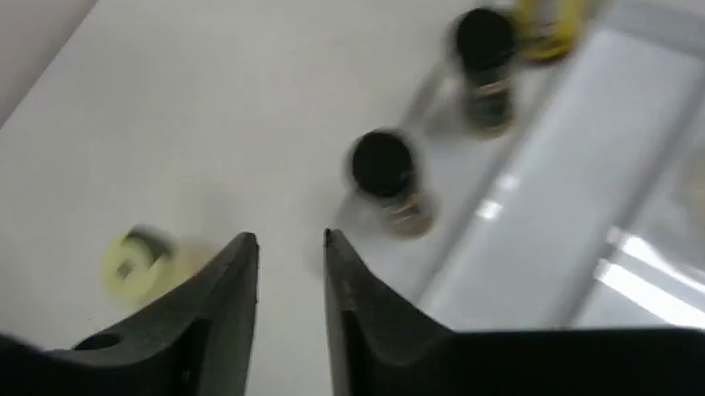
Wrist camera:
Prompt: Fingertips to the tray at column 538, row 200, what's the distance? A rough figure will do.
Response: 10 inches.

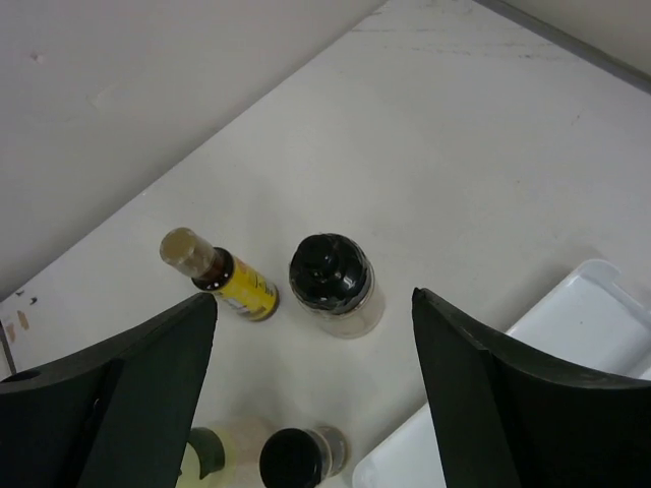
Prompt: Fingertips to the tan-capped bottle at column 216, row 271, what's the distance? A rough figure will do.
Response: 7 inches.

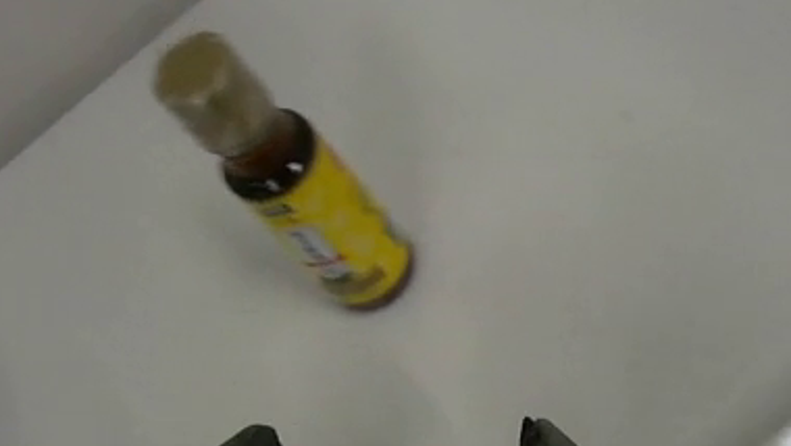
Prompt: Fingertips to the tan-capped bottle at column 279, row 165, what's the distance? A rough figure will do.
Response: 6 inches.

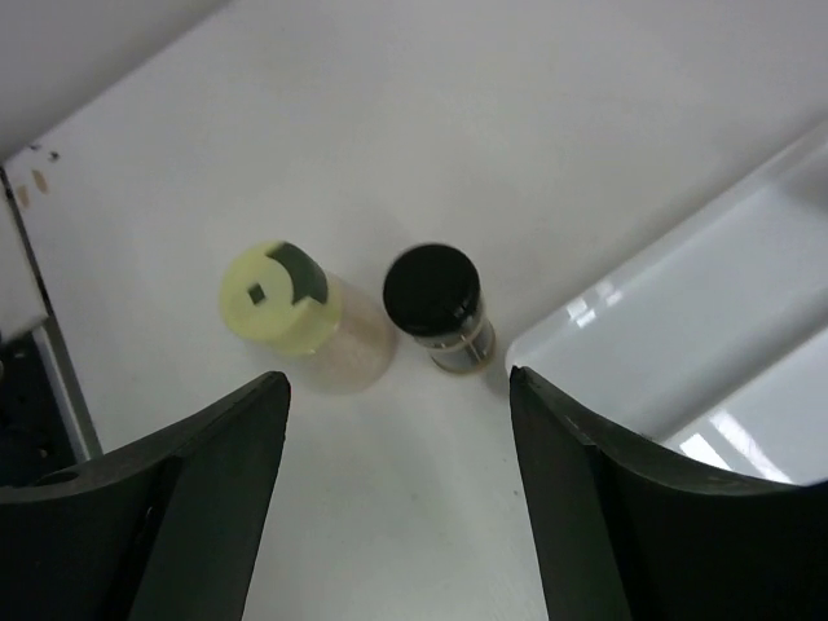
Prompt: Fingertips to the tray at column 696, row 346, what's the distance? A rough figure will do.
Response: 8 inches.

